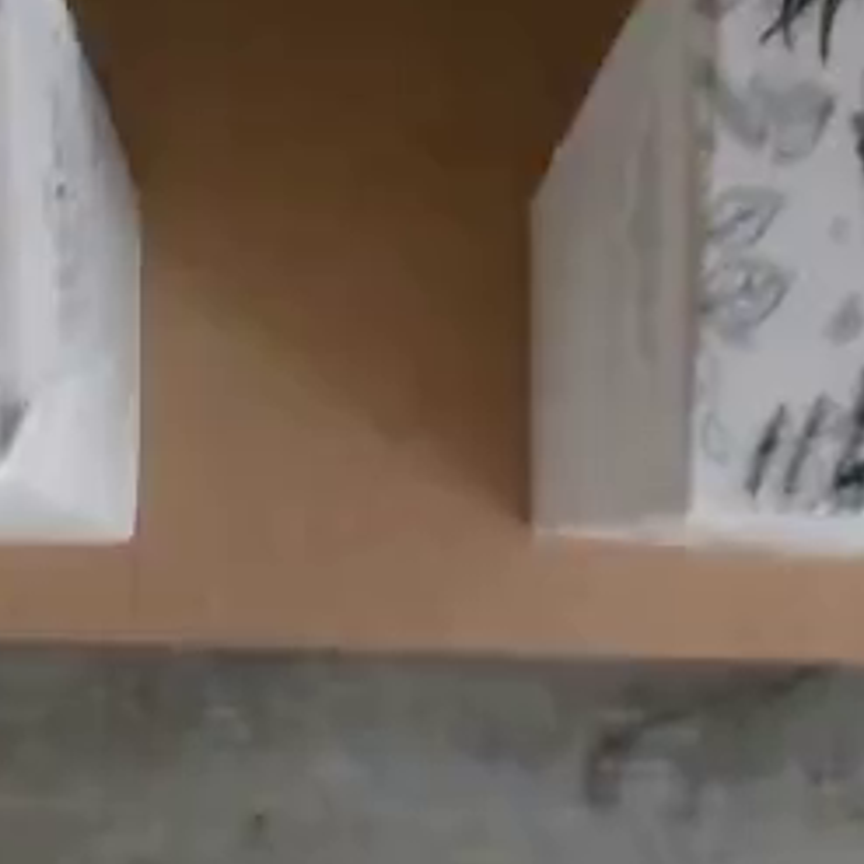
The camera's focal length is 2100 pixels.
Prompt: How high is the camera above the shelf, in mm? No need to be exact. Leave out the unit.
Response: 399

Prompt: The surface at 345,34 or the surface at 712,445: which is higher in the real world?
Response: surface at 712,445

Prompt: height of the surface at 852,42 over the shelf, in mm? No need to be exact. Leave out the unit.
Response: 185

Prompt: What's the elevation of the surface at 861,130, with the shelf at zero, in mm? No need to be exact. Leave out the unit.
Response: 186

